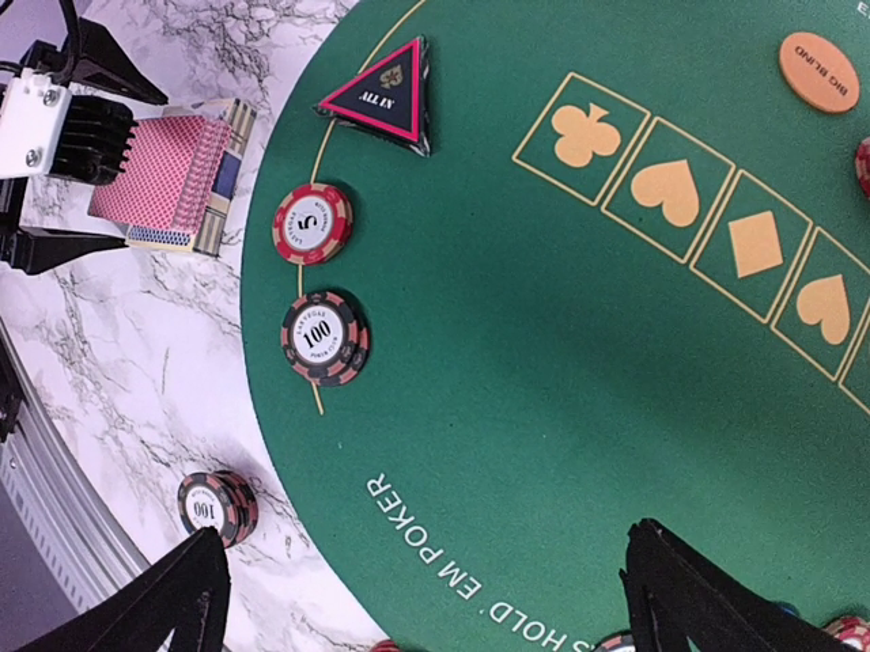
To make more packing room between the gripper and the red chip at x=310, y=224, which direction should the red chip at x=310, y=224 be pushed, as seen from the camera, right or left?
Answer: left
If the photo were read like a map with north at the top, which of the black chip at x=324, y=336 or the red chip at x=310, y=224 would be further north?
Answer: the red chip
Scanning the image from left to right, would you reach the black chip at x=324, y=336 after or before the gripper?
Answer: before
